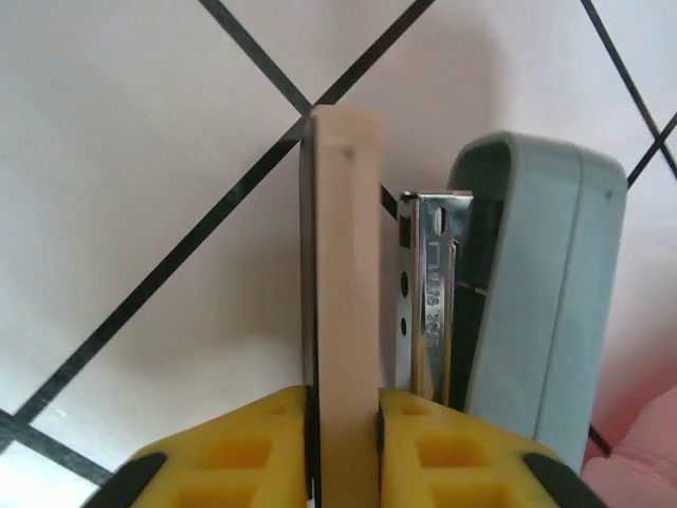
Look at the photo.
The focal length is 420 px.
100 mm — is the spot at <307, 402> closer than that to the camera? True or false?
True.

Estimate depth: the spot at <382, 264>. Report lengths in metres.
Depth: 0.121 m.

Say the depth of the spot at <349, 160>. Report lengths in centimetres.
7.1 cm or so.

